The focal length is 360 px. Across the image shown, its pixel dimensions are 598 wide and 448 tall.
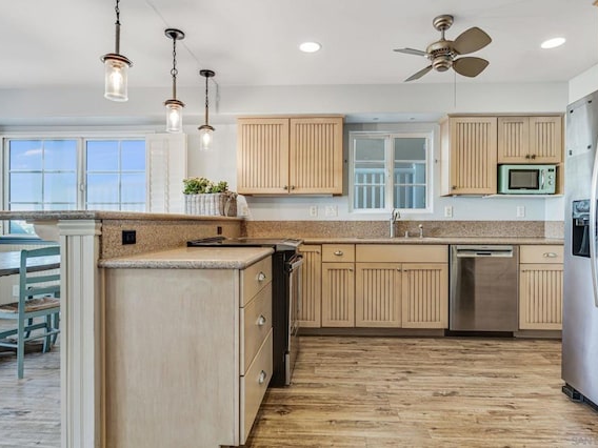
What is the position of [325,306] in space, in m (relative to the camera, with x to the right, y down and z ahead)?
(0.26, 0.78, 3.40)

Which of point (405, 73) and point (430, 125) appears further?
point (430, 125)

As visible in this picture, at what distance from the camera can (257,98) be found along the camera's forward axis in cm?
365

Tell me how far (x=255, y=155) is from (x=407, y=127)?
170 cm

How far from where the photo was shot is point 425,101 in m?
3.51

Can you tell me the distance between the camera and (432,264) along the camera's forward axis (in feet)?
10.8

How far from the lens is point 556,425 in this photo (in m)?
1.84

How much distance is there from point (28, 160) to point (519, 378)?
5.33 metres

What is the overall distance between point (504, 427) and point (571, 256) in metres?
1.07

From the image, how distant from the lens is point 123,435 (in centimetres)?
153

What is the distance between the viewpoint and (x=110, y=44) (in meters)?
2.91

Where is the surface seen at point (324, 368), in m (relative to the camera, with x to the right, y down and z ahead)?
(0.19, 1.05, 2.61)

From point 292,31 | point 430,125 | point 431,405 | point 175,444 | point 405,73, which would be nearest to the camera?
point 175,444

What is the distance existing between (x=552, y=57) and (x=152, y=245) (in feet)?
11.2

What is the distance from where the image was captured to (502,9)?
2.30 m

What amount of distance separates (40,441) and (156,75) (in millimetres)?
2979

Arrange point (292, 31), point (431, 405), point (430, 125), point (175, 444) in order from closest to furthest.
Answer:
point (175, 444), point (431, 405), point (292, 31), point (430, 125)

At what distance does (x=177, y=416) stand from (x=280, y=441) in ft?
1.79

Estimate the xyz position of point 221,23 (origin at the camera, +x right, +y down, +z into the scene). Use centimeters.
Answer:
(-54, -140, 254)

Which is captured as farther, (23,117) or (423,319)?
(23,117)

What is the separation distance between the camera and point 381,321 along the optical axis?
3345mm

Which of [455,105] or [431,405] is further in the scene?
[455,105]

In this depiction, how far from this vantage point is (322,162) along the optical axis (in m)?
3.62
